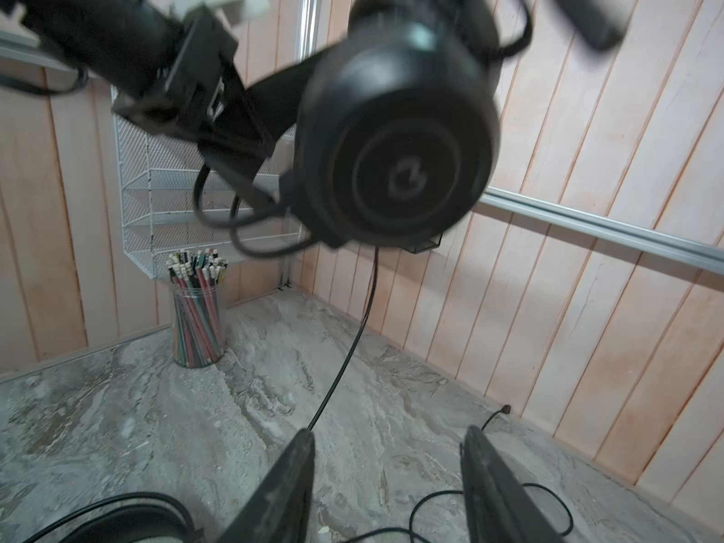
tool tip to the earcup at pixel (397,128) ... 11.1 centimetres
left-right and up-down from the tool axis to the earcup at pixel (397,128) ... right by 0.6 centimetres, then up by 7.9 centimetres
